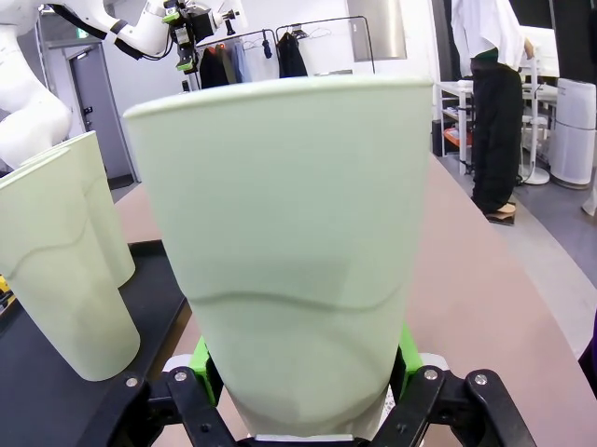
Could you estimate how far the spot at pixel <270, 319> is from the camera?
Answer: 0.078 m.
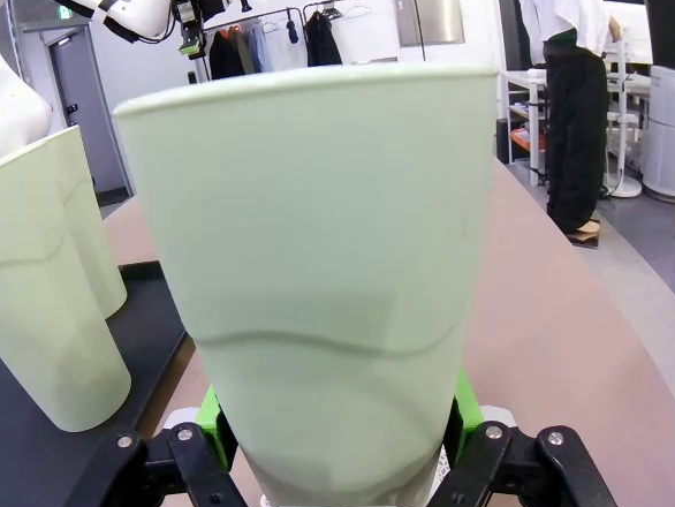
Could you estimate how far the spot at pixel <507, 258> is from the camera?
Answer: 0.298 m.
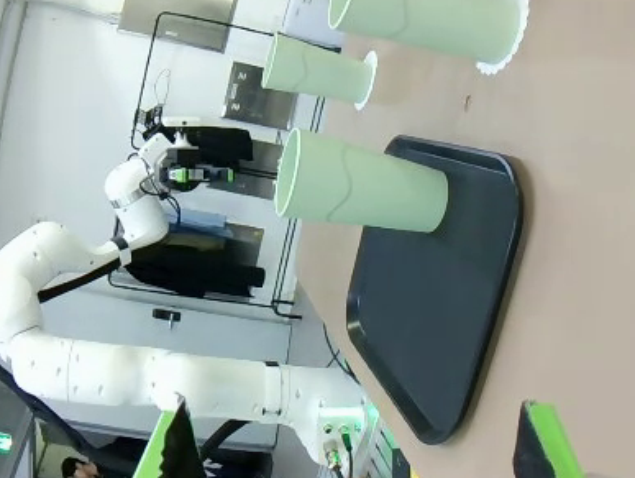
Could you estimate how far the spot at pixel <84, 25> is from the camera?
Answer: 3.864 m.
